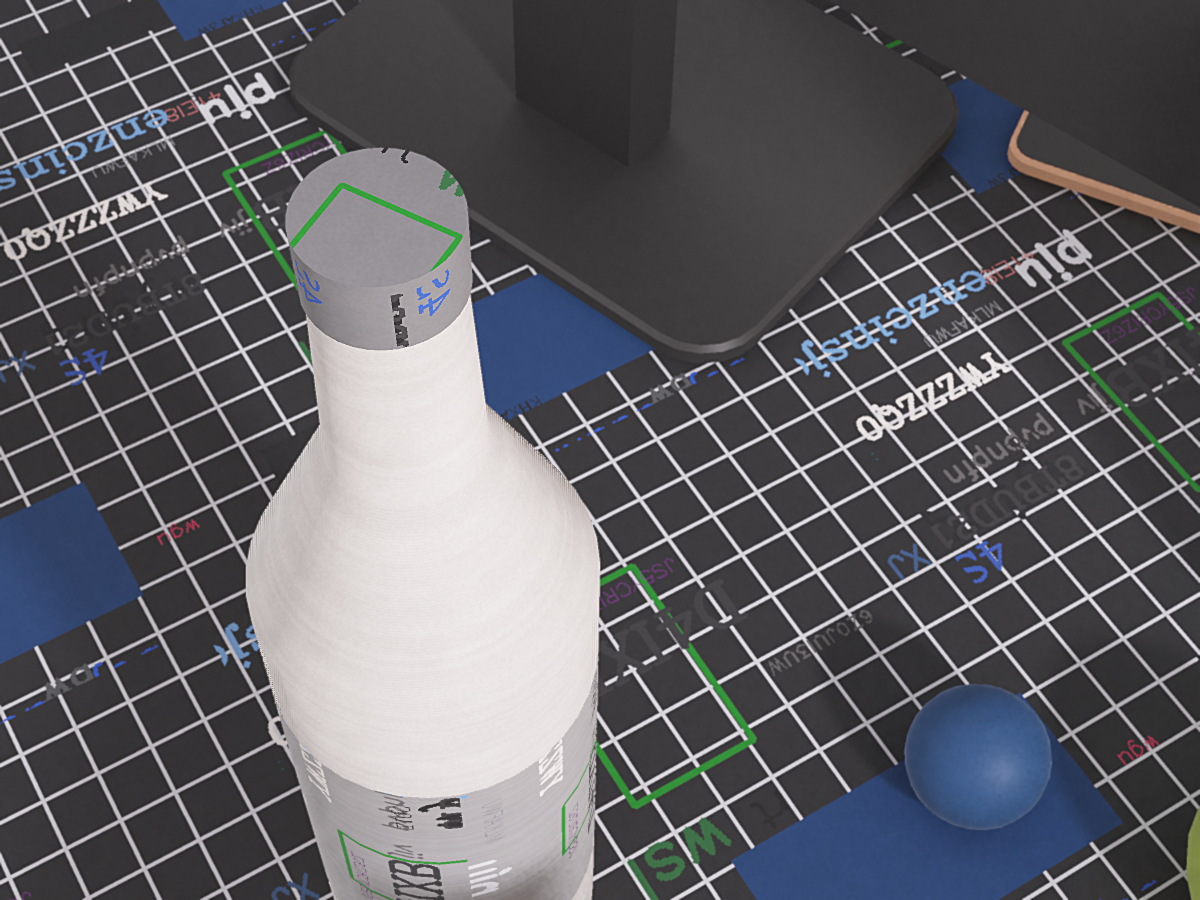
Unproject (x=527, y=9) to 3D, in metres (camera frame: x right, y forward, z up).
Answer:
(-0.026, 0.682, 0.158)

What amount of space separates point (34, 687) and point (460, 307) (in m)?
0.330

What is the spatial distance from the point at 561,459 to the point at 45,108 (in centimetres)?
25.7

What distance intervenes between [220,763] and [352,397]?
28.1 centimetres

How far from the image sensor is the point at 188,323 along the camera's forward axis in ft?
2.220

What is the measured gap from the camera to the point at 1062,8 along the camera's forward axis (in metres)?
0.552

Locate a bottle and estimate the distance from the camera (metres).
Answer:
(423, 572), 0.367 metres

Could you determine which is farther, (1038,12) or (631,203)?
(631,203)

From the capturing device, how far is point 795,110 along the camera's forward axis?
72.3 centimetres

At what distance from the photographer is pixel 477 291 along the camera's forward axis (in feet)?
2.251

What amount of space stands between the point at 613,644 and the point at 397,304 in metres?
0.313

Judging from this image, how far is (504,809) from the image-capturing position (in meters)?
0.433

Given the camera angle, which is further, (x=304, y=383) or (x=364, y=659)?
(x=304, y=383)

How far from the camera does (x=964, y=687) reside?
56.2 centimetres

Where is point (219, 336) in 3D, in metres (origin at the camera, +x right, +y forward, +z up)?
(-0.135, 0.674, 0.040)

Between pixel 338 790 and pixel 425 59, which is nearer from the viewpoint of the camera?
pixel 338 790

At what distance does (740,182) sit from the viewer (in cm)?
70.3

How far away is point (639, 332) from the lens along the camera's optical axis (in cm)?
67.0
